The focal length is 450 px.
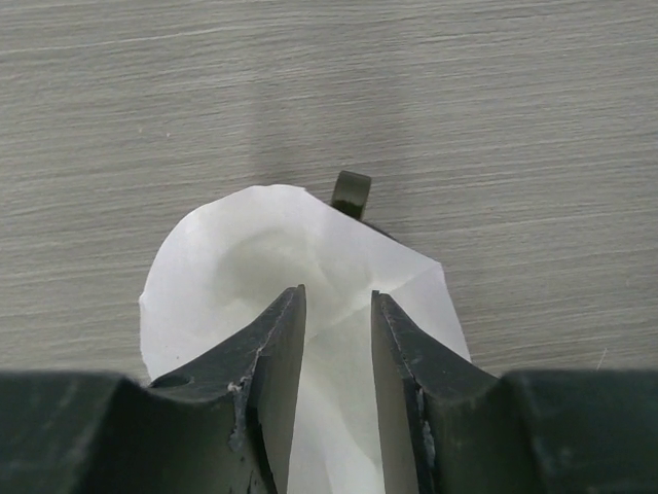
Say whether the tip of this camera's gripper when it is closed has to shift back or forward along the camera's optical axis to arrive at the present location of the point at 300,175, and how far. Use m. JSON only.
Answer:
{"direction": "forward", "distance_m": 0.186}

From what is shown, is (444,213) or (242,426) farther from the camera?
(444,213)

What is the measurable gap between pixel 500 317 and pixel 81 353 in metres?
0.32

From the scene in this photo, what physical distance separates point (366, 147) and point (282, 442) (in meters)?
0.27

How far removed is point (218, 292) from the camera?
0.498ft

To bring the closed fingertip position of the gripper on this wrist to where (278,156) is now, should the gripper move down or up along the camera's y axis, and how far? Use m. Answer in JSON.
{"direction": "up", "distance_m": 0.085}

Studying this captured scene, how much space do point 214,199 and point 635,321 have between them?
339 millimetres

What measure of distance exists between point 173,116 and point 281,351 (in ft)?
0.94

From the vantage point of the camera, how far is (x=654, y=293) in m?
0.34

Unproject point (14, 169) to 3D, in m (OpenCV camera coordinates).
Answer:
(-0.235, -0.058, 0.337)

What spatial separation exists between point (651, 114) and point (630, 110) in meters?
0.02

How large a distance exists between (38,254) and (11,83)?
5.03 inches

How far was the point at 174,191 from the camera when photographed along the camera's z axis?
337 millimetres

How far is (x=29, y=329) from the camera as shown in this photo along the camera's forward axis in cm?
34.2

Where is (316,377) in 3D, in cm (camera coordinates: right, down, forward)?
(-0.5, 4.7, 16.2)

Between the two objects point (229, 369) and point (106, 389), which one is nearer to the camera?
point (106, 389)

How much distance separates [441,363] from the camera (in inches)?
3.26

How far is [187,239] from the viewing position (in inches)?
5.84

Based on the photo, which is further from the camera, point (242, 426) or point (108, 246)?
point (108, 246)

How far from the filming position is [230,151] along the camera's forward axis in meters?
0.34

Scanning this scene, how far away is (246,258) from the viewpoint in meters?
0.15

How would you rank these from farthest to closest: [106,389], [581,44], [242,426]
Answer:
[581,44]
[242,426]
[106,389]

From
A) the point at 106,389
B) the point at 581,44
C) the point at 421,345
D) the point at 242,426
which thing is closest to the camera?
the point at 106,389

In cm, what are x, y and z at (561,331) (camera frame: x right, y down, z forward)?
(18.1, 6.6, 33.8)

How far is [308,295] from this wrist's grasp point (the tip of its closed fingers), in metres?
0.01

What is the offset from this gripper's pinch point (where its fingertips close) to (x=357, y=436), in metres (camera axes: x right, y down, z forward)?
(0.008, 0.050, 0.007)

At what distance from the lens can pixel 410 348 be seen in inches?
3.61
